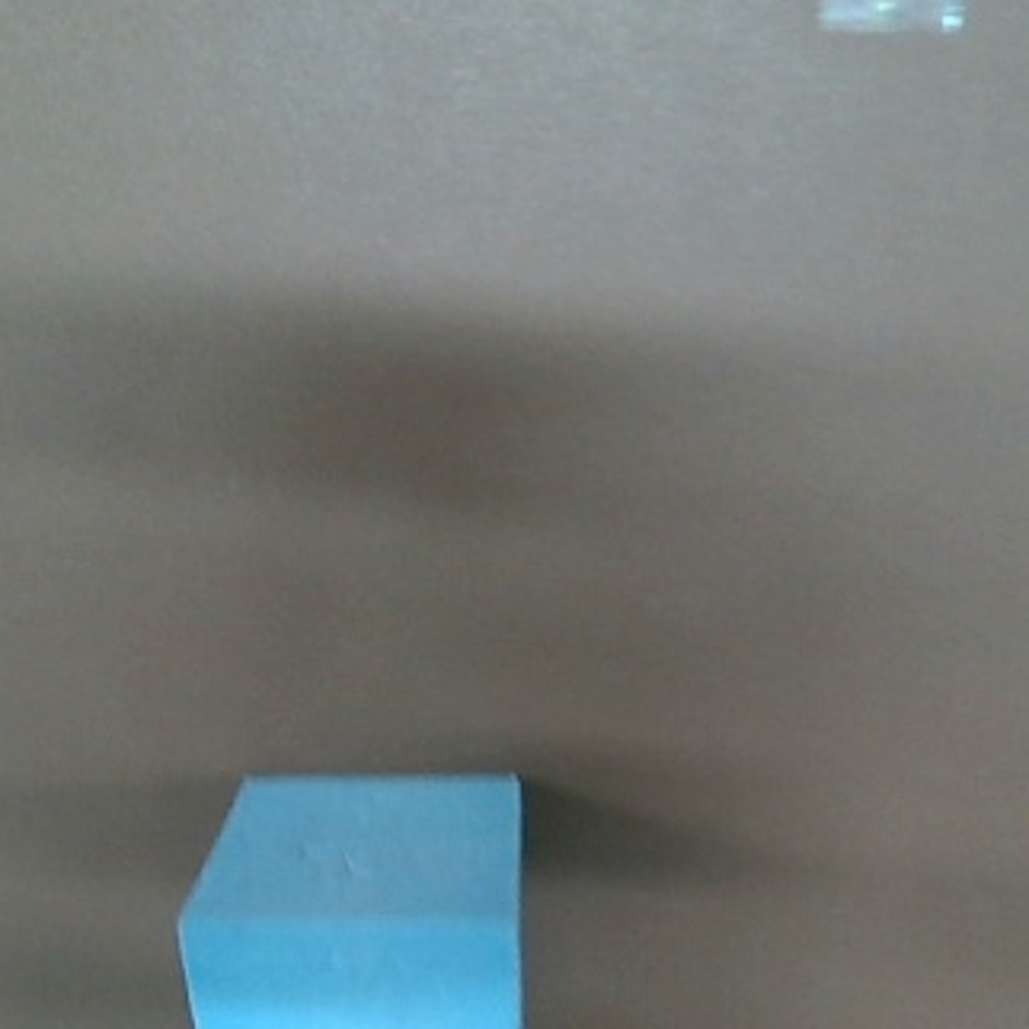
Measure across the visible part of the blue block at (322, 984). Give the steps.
Physical size ≈ 6.0 cm
Endpoints: (186, 984), (519, 984)
Size in pixels = 519 - 186 = 333 px
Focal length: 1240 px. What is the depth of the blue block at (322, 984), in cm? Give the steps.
Depth = focal length × physical size / size in pixels = 1240 × 6.0 / 333 = 22.3 cm
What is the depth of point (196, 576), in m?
0.259
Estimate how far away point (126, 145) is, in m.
0.228
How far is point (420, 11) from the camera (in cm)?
21.9
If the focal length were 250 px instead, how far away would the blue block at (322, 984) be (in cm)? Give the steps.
Depth = focal length × physical size / size in pixels = 250 × 6.0 / 333 = 4.5 cm
